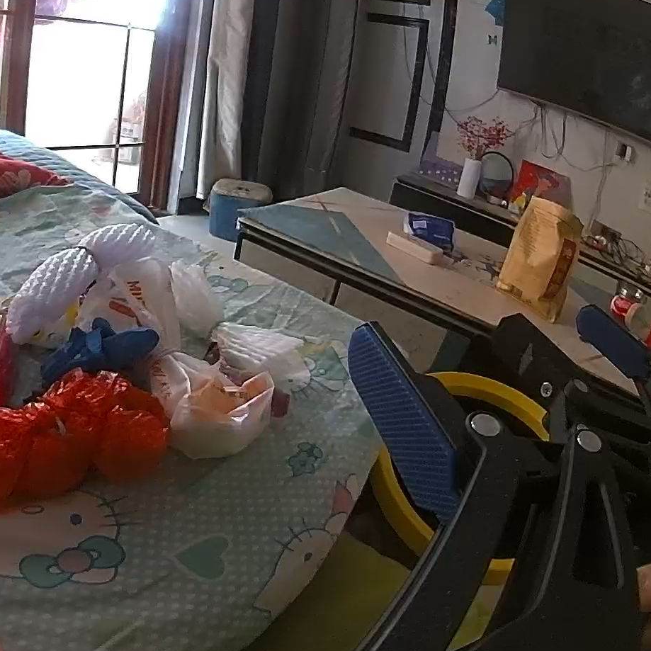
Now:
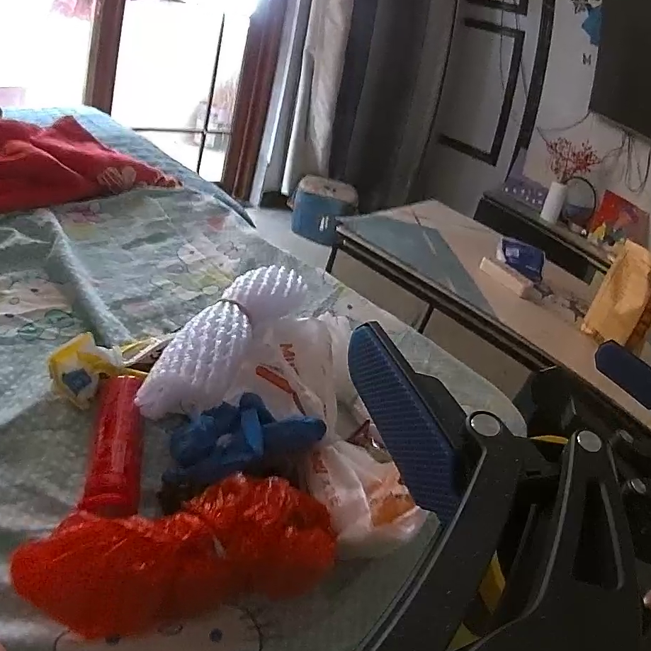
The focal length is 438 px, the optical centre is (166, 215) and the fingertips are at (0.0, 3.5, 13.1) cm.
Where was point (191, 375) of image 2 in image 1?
[36, 292]
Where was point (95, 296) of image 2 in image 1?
out of view
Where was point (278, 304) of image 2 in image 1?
[123, 248]
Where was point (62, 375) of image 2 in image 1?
out of view
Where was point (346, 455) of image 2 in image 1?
[181, 362]
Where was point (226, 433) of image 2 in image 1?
[80, 351]
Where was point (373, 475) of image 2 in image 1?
[204, 375]
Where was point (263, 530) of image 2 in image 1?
[93, 406]
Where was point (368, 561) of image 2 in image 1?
[220, 461]
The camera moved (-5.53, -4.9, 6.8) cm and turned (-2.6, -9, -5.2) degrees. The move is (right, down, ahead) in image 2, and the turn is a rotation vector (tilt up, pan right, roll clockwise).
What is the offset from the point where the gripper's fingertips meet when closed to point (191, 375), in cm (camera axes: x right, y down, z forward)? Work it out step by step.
Match in image 1: (36, 292)
Lens distortion: small
Corrected for the turn = (36, 292) rotated by (2.6, 9, 5.2) degrees = (103, 261)
Shift in y = 261 - 375 = -114 px
Pixels from centre = 261 - 215 = 46 px
Depth = (focal length × move down - pixels from centre × move ahead) / shift = (438 × (-4.9) - 46 × 6.8) / (-114) = (-2146.2 - 312.8) / (-114) = -2459 / (-114) = 21.6 cm
Right of the camera ≈ 1.3 cm
Down from the camera ≈ 8.2 cm
From the fingertips = (right, down, depth) - fingertips = (1.3, 8.2, 21.6) - (0.0, 3.5, 13.1) = (1.3, 4.7, 8.5) cm
Would the fingertips close on that exact spot? no
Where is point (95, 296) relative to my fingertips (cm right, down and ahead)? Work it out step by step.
Match in image 1: out of view, so can't triangulate
Depth by eye ≈ 37.1 cm
Right of the camera ≈ -6.1 cm
Down from the camera ≈ 7.0 cm
From the fingertips = (right, down, depth) - fingertips = (-6.1, 7.0, 37.1) - (0.0, 3.5, 13.1) = (-6.1, 3.5, 24.0) cm
Would the fingertips close on that exact spot? no
